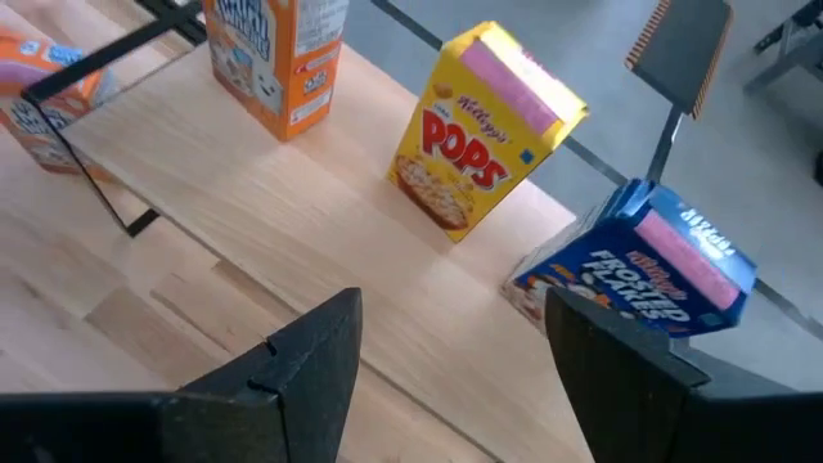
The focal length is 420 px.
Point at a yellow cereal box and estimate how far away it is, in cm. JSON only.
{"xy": [498, 113], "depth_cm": 20.7}
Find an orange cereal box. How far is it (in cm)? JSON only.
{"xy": [275, 37], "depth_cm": 21.7}
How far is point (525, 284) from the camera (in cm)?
27.0
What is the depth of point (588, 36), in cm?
227.4
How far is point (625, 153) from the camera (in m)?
1.953
